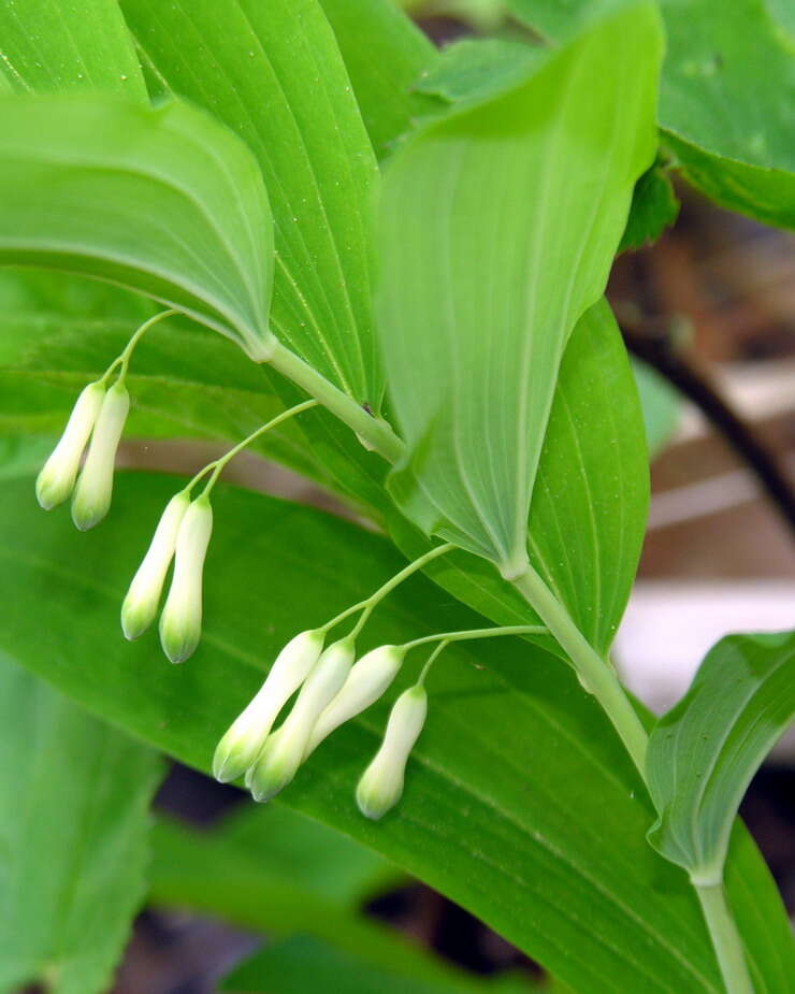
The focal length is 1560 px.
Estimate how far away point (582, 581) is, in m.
0.18
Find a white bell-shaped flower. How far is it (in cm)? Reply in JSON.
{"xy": [186, 582], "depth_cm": 16.8}
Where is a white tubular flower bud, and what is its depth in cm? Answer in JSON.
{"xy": [300, 723], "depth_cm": 16.7}
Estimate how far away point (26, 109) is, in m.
0.13
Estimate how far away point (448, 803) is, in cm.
19.6
